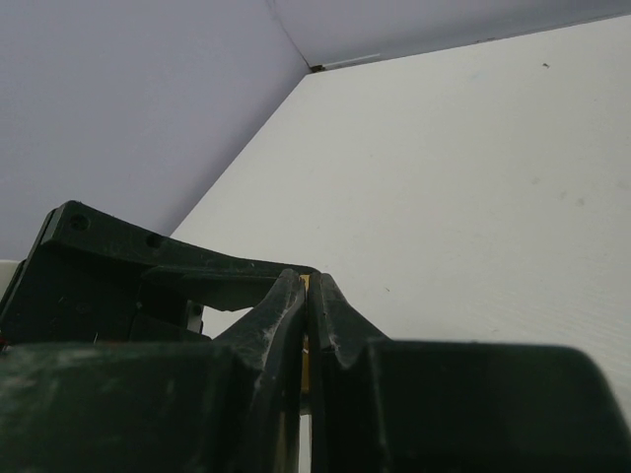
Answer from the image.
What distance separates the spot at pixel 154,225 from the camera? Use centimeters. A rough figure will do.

Around 76cm.

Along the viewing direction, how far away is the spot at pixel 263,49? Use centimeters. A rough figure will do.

Depth: 82cm.

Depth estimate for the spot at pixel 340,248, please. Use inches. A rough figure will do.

Somewhere near 18in.

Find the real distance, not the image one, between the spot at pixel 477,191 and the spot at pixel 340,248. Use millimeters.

roughly 159mm

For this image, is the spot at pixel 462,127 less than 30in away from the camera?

yes

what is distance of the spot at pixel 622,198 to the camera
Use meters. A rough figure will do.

Estimated at 0.30m.

